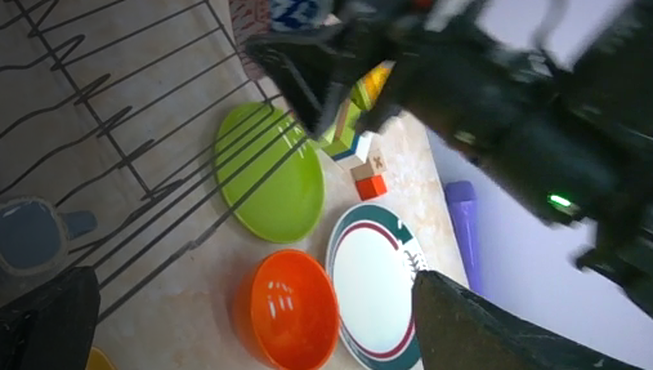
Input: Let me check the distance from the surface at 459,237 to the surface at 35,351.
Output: Approx. 82.5 centimetres
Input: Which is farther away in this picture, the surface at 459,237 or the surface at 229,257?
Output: The surface at 459,237
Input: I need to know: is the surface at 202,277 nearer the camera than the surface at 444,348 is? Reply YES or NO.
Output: NO
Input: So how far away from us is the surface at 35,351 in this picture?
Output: Approx. 9.9 centimetres
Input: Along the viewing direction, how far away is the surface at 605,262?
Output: Approx. 28.0 centimetres
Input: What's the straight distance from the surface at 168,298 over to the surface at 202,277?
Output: Approx. 4.2 centimetres
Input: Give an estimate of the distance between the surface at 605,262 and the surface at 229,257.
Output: Approx. 33.4 centimetres
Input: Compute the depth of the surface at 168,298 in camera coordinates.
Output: Approx. 46.2 centimetres
